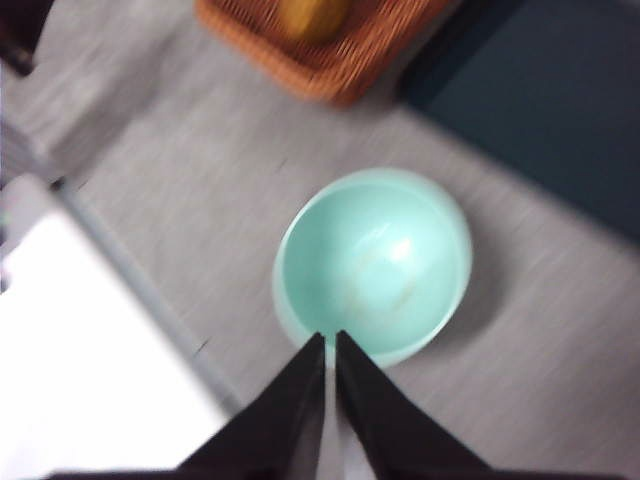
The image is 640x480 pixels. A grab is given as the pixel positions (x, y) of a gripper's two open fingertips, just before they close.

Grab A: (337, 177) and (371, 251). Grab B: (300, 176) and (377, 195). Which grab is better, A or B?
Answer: A

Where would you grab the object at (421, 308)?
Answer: [[412, 250], [468, 216]]

